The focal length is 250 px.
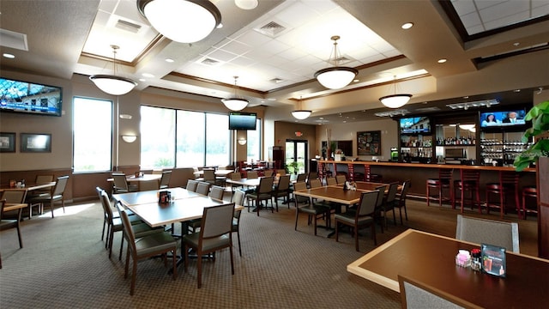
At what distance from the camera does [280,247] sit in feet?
13.2

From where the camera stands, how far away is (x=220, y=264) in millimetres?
3422

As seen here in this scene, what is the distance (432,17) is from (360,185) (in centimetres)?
343

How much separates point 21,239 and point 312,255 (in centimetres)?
478

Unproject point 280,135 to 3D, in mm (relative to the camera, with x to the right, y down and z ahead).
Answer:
(319, -957, 12516)

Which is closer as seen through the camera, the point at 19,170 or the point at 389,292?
the point at 389,292

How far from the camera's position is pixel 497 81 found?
567 centimetres

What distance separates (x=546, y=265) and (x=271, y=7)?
3.71 m

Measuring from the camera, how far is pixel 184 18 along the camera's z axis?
239cm

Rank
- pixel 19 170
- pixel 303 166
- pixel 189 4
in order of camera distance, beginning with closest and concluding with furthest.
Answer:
pixel 189 4 < pixel 19 170 < pixel 303 166

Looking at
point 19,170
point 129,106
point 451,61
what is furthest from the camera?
point 129,106

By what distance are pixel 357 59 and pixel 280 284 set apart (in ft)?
17.2

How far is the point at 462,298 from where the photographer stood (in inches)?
50.4

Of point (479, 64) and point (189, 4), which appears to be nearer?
point (189, 4)

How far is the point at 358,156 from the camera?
41.5ft

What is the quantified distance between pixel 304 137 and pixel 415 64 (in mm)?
8488

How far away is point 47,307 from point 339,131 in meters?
12.7

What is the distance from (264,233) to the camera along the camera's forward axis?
473 cm

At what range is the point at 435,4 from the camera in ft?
11.0

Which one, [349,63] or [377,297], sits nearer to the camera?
[377,297]

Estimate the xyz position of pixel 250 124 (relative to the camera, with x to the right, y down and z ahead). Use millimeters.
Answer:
(-986, -1194, 10180)

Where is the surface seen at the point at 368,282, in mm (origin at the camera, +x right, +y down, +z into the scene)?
(1108, 1513, 2977)

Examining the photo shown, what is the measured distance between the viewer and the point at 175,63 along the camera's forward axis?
18.5ft
